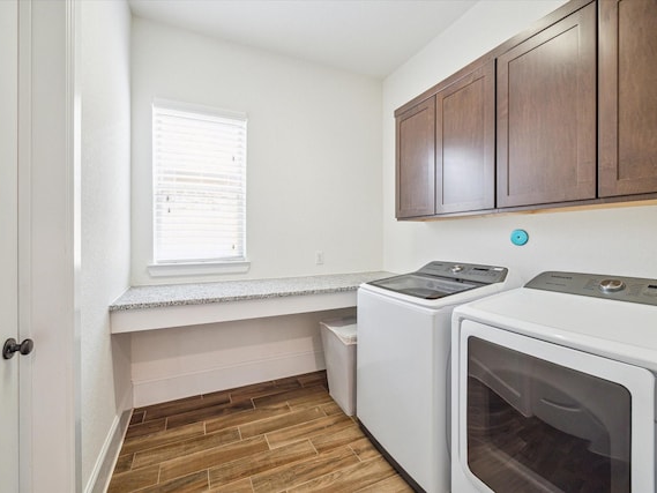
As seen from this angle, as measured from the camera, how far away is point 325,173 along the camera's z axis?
2.54 m

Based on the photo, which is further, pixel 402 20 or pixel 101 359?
pixel 402 20

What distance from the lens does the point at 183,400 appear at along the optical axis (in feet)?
6.59

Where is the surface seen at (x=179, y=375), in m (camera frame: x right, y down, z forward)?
(-1.10, 0.95, 2.02)

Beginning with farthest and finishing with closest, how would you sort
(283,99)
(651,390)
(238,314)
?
(283,99), (238,314), (651,390)

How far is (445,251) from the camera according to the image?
215 cm

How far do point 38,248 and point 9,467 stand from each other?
2.25 feet

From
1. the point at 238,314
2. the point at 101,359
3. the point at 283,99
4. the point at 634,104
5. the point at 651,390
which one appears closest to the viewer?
the point at 651,390

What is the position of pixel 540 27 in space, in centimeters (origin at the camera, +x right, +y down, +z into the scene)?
(94, -97, 130)

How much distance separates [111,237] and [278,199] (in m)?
1.22

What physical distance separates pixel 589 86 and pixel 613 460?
4.14 feet

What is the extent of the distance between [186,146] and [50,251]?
1353mm

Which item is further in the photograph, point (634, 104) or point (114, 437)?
point (114, 437)

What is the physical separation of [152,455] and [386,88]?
10.8 feet

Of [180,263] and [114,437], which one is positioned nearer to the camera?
[114,437]

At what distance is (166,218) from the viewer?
6.52ft

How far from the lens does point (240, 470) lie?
1.41 m

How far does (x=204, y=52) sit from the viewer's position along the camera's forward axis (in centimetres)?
207

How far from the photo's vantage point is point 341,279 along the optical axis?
2.33m

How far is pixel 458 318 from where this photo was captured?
1155mm

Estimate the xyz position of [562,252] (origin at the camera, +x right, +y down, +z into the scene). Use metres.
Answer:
(1.20, 0.03, 1.51)

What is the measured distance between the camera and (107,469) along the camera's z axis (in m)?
1.32

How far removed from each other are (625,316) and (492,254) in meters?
0.87
